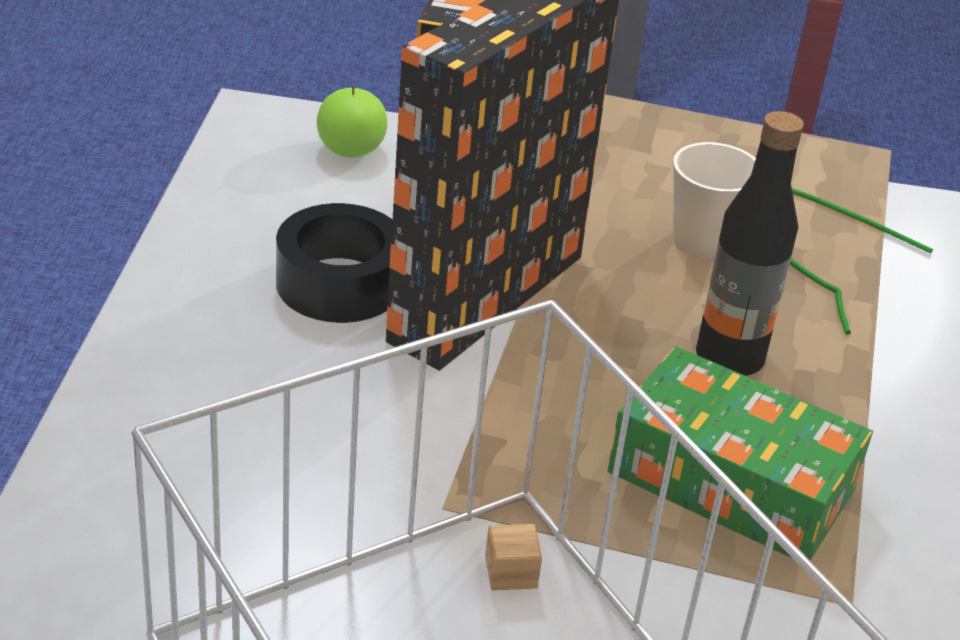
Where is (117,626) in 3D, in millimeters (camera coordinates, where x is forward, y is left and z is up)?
(1069, 245, -207)

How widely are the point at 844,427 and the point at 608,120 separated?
55.8cm

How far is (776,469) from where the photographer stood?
115.1 centimetres

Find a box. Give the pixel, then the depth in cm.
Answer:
(493,162), 122.9 cm

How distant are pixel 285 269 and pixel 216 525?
35.6cm

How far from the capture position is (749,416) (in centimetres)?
119.5

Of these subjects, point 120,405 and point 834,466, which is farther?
point 120,405

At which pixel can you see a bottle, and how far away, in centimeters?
(753, 254), 125.6 centimeters

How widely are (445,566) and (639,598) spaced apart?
14.5cm

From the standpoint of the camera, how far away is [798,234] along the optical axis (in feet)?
4.95

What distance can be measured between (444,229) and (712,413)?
24.8 cm

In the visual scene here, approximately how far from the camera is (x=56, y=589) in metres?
1.09

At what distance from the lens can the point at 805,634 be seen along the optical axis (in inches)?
43.83

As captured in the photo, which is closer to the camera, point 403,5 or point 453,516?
point 453,516

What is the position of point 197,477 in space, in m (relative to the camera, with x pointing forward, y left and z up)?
(1.188, 0.212, -0.118)

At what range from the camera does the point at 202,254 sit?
1.41 m

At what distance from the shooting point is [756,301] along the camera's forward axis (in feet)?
4.21

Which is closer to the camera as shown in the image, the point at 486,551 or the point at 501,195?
the point at 486,551

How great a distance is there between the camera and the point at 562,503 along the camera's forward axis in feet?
3.75
